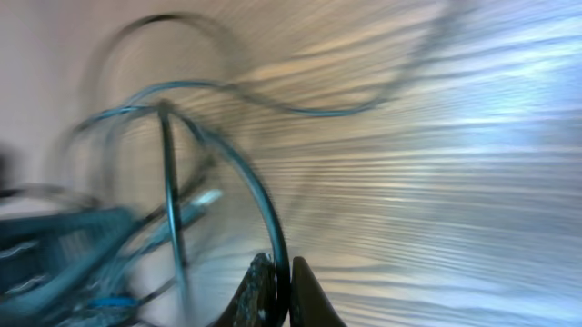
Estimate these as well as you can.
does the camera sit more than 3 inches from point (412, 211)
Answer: Yep
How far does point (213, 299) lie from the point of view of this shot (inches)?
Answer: Approx. 14.0 inches
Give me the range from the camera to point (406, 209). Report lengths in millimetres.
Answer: Approx. 189 millimetres
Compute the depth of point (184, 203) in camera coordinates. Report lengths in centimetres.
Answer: Approx. 37.4 centimetres
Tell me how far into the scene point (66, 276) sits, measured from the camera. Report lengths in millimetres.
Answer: Approx. 176 millimetres
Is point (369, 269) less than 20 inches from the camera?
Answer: Yep
